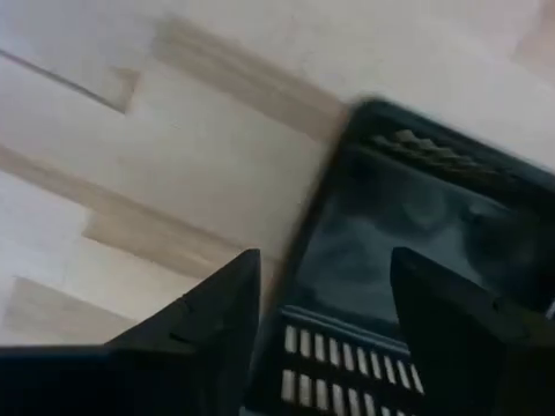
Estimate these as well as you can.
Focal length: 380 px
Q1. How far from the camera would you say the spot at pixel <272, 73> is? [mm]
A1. I'd say 150 millimeters.

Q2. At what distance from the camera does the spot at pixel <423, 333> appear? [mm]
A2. 84 millimeters, roughly.

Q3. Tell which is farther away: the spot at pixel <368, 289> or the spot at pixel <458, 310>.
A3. The spot at pixel <368, 289> sits farther back.

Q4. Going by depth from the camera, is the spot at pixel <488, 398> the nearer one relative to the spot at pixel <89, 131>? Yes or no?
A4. Yes

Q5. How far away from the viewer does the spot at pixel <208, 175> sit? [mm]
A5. Somewhere near 162 millimeters.

